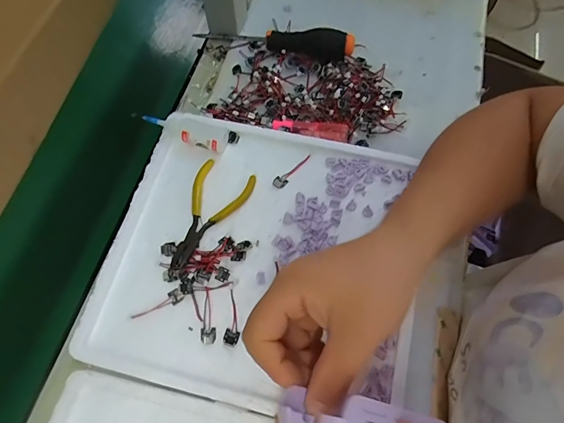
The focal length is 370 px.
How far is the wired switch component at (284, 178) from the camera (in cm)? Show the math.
Opposite edges: (273, 186), (310, 155)
Physical span across the view: about 4.8 cm
Span in pixels = sqrt((310 - 273)^2 + (186 - 155)^2) = 48 px
Distance = focal length * physical span / span in pixels = 370 * 4.8 / 48 = 37.0 cm
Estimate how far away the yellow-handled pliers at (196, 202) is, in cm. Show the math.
Opposite edges: (213, 159), (171, 269)
Physical span across the view: about 11.1 cm
Span in pixels = sqrt((213 - 171)^2 + (269 - 159)^2) = 118 px
Distance = focal length * physical span / span in pixels = 370 * 11.1 / 118 = 34.8 cm
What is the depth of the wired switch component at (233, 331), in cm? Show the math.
Opposite edges: (232, 287), (224, 343)
Physical span across the view: about 4.9 cm
Span in pixels = sqrt((232 - 224)^2 + (343 - 287)^2) = 57 px
Distance = focal length * physical span / span in pixels = 370 * 4.9 / 57 = 31.8 cm
